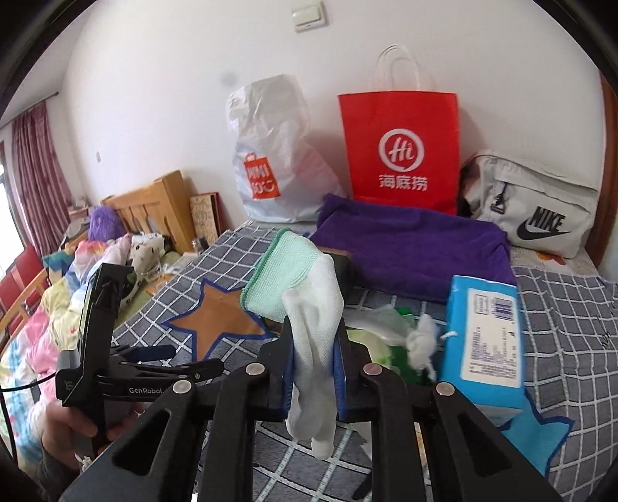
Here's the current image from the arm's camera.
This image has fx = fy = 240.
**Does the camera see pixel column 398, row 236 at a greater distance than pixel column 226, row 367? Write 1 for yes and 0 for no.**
1

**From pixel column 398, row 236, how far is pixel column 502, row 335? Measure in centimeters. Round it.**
approx 29 cm

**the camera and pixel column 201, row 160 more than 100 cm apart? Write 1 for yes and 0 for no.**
0

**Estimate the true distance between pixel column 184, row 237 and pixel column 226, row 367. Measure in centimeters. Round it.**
Somewhere around 82 cm.

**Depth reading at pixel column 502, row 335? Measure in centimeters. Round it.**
Close to 17 cm.

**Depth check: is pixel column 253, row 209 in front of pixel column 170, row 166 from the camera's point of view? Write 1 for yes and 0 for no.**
1

